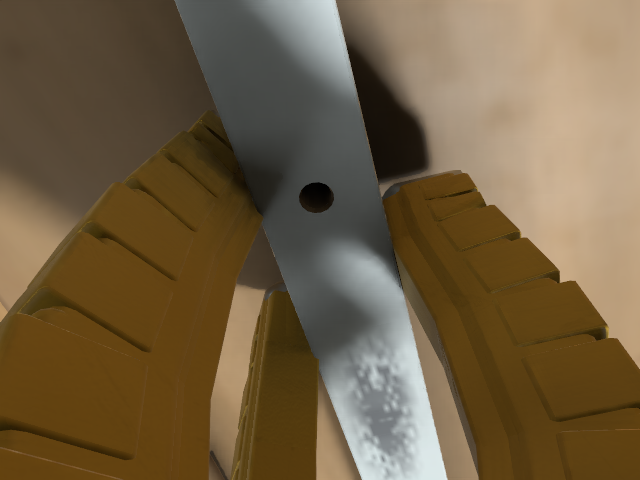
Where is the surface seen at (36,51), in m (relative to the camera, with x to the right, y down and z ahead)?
(-0.069, -0.046, 0.129)

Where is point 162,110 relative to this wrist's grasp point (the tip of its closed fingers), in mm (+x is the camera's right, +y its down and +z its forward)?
(-39, -33, 2)

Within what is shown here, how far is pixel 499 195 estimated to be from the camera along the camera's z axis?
15.3 centimetres

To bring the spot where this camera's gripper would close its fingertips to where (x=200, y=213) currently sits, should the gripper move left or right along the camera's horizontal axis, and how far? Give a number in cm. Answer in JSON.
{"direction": "left", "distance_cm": 1.8}

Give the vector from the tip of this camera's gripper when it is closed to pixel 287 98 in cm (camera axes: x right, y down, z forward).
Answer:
(-0.4, -2.4, -4.3)

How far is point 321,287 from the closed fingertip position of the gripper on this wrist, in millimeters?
22

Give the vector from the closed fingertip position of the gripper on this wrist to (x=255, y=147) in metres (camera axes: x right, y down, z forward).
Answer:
(-0.010, -0.016, -0.038)

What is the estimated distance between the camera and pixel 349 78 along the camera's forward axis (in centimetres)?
9.1

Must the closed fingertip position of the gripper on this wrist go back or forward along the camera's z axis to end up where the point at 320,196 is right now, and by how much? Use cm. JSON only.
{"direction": "back", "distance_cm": 2.5}

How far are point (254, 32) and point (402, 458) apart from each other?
0.399 feet

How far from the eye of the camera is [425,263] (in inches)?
4.09

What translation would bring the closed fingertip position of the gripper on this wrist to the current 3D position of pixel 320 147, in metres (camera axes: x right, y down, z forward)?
(0.002, -0.016, -0.037)

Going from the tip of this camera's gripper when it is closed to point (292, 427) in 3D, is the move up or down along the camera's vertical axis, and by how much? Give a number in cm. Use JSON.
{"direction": "down", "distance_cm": 4.1}

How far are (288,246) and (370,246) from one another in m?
0.017

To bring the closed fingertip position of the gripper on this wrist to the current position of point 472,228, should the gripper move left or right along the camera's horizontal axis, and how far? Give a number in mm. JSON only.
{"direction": "right", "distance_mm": 32}

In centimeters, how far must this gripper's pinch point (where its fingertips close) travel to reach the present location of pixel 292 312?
2.1

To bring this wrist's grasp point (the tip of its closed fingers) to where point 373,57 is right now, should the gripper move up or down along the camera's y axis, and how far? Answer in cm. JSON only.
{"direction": "up", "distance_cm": 4.4}

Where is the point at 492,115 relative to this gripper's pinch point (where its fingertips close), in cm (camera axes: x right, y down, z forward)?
(4.7, -3.2, 0.3)

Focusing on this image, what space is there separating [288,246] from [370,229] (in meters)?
0.017

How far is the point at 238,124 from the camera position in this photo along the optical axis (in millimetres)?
96
